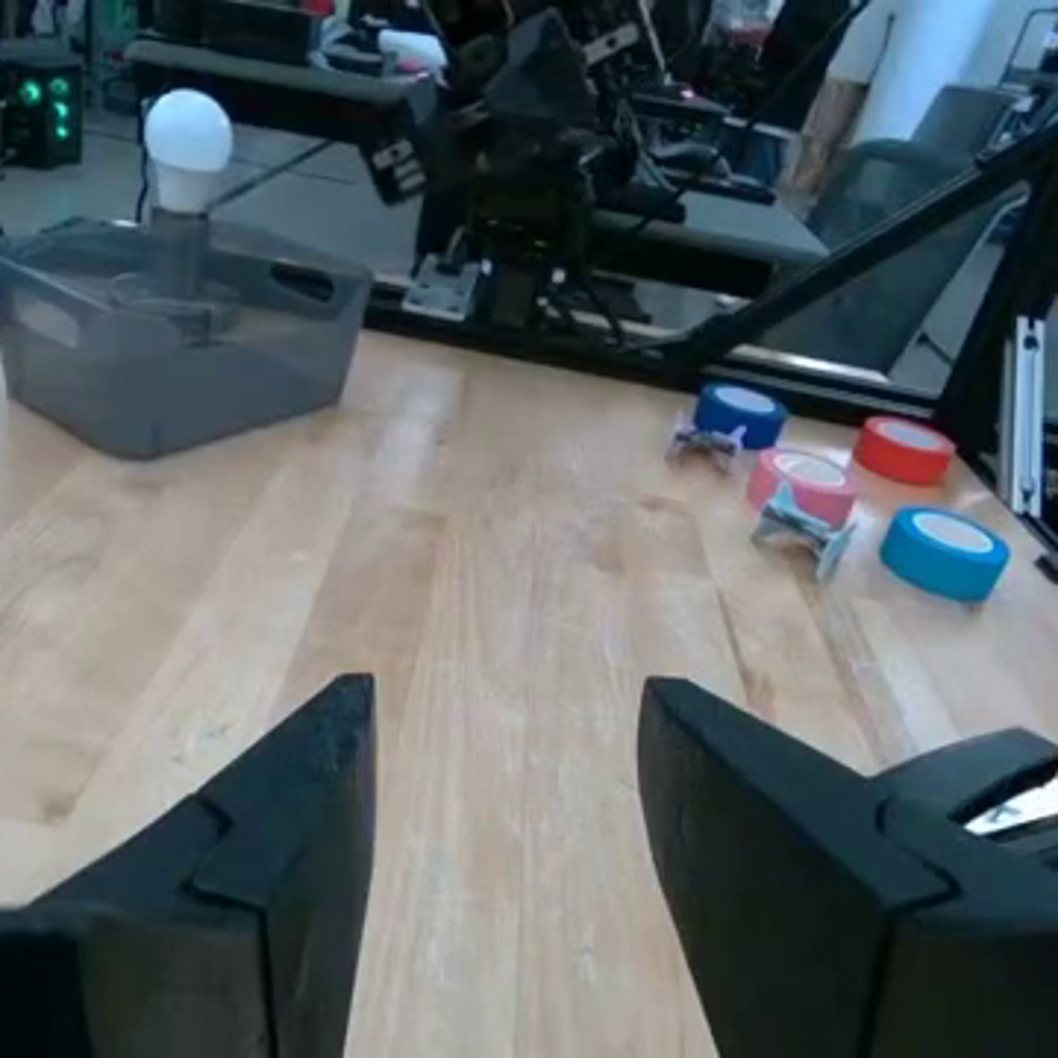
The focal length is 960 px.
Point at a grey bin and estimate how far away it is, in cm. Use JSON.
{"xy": [160, 371], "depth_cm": 47.6}
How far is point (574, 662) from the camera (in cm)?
40.1
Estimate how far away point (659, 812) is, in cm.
9.8
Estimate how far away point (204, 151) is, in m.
0.633
